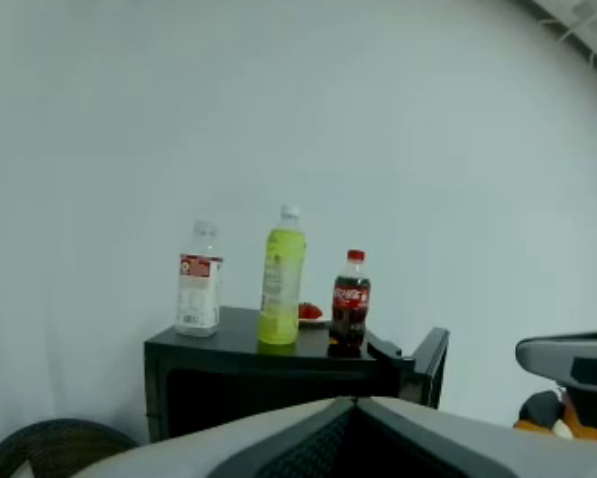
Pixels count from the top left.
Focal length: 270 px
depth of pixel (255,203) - 0.775 m.
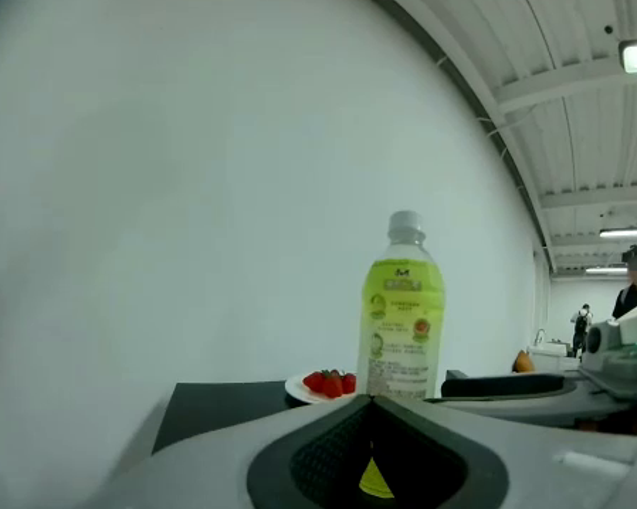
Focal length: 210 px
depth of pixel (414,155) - 0.749 m.
